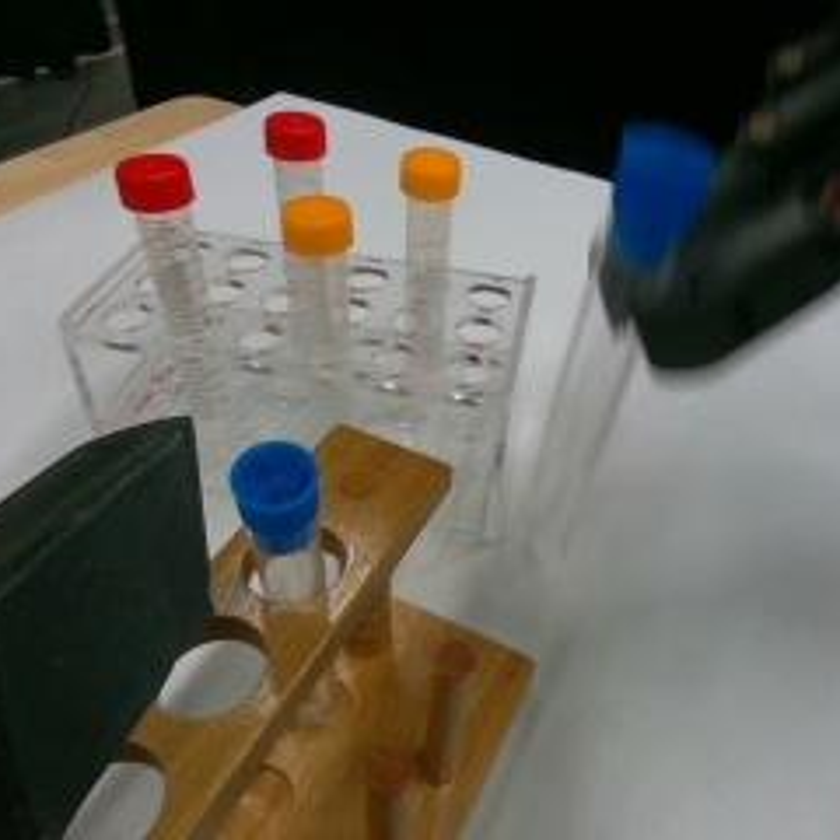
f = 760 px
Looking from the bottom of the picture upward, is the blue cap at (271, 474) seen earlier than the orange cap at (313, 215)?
Yes.
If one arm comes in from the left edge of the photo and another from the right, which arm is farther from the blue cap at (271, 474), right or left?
Right.
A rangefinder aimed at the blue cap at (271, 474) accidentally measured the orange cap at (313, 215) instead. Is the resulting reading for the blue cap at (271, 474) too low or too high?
Too high.
